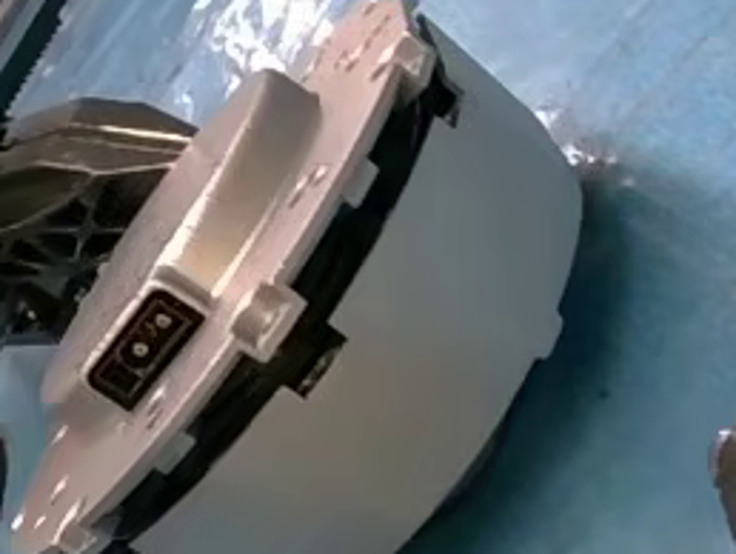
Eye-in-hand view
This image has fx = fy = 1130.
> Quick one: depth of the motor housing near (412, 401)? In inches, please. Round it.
about 5 in
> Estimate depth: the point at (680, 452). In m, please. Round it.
about 0.12 m
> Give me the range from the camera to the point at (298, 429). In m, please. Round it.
about 0.12 m
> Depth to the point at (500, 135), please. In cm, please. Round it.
about 14 cm
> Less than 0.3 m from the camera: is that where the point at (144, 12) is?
no
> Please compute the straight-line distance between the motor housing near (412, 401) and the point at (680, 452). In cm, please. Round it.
about 3 cm
